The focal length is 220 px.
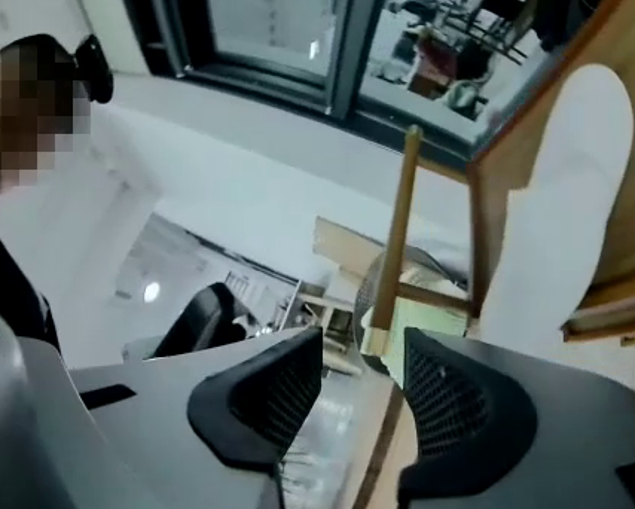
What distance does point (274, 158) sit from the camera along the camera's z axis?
29.49 inches

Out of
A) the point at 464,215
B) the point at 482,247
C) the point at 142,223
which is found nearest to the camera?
the point at 482,247

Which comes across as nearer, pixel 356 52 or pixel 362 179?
pixel 356 52

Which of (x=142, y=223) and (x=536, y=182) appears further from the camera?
(x=142, y=223)

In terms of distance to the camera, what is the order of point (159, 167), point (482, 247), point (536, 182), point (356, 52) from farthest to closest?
point (159, 167) > point (356, 52) > point (482, 247) > point (536, 182)

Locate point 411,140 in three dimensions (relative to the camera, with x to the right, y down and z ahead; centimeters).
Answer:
(15.6, -19.1, 32.5)

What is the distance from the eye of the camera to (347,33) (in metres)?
0.463

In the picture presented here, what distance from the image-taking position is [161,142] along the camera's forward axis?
3.173ft

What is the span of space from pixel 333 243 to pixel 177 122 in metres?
0.976

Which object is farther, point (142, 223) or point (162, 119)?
point (142, 223)

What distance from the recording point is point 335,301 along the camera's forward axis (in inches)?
73.77

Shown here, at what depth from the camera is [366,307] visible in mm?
1036

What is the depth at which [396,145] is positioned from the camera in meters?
0.776

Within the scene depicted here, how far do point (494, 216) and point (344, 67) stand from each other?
2.168ft

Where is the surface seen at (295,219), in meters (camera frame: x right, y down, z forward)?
(-0.121, -0.184, 1.193)

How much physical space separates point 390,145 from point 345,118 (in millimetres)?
208

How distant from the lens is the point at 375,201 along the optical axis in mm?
745

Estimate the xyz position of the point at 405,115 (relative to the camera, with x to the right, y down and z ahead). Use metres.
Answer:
(0.373, -0.604, 0.812)

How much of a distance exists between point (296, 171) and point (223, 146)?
31.6 cm

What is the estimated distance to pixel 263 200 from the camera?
3.629 feet

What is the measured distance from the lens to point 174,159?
1.101m

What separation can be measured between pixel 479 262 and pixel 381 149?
2.199 ft

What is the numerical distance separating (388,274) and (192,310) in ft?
0.604
